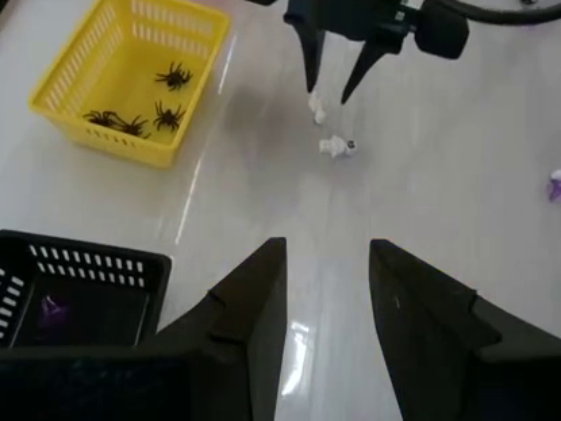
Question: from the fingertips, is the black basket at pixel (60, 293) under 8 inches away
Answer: no

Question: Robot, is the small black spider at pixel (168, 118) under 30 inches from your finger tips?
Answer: yes

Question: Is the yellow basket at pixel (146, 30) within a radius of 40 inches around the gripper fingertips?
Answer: yes

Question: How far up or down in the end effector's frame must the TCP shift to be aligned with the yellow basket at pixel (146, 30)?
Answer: up 1.9 inches

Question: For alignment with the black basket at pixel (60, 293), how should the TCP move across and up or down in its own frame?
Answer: left 6.8 inches, down 4.8 inches

